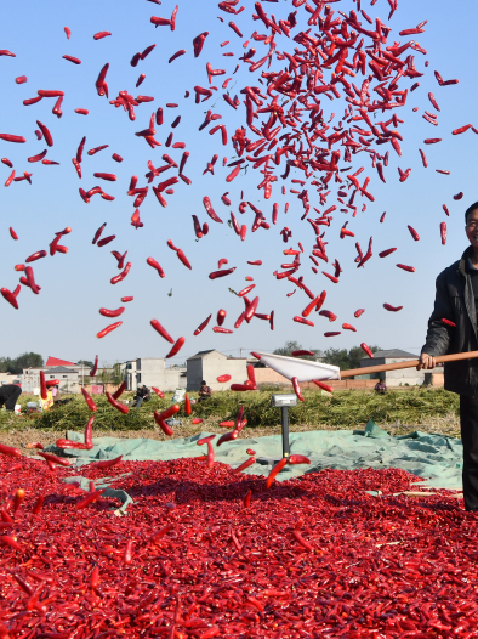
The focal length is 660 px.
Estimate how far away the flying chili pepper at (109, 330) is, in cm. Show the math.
Opposite edges: (97, 337), (122, 320)
Physical span ≈ 22.2 cm
Span in pixels = √((122 − 97)² + (337 − 320)²) = 30 px
Depth = focal length × physical span ÷ span in pixels = 660 × 22.2 ÷ 30 = 488.4 cm
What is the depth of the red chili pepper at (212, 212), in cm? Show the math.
Opposite edges: (204, 196), (219, 222)
Physical span ≈ 25.7 cm
Span in pixels = √((219 − 204)² + (222 − 196)²) = 30 px
Depth = focal length × physical span ÷ span in pixels = 660 × 25.7 ÷ 30 = 565.4 cm
